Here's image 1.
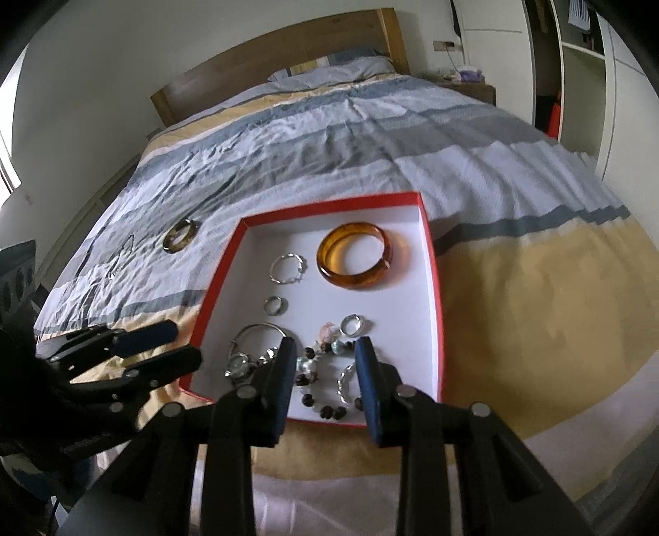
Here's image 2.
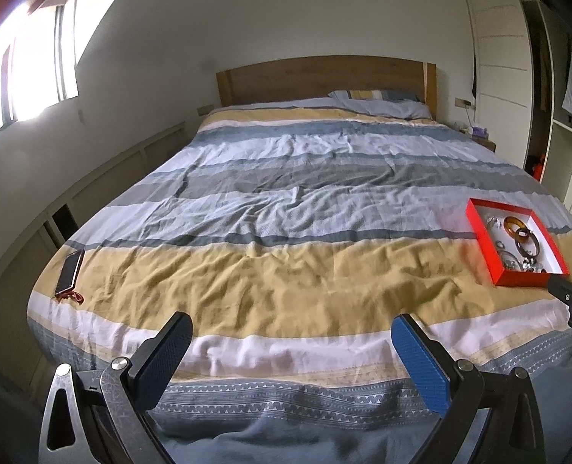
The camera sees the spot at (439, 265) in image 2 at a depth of 292 millimeters.
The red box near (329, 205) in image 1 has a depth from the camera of 259 millimeters.
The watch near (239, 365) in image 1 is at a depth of 201 millimeters.
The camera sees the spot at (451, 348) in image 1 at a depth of 163 millimeters.
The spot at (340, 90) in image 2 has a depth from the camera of 1606 millimeters.
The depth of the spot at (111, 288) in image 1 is 372 millimeters.
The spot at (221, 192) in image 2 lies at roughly 579 millimeters from the camera.
